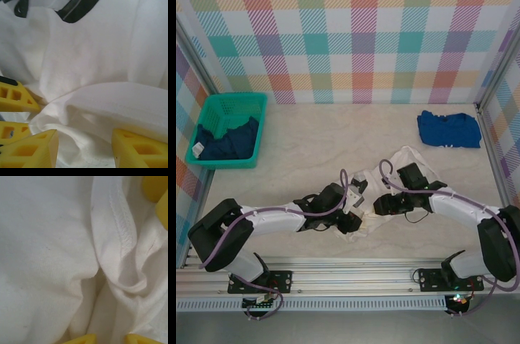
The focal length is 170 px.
Seen from the hand camera, aiming at the stitched hem at x=118, y=221 calls for a shift up.
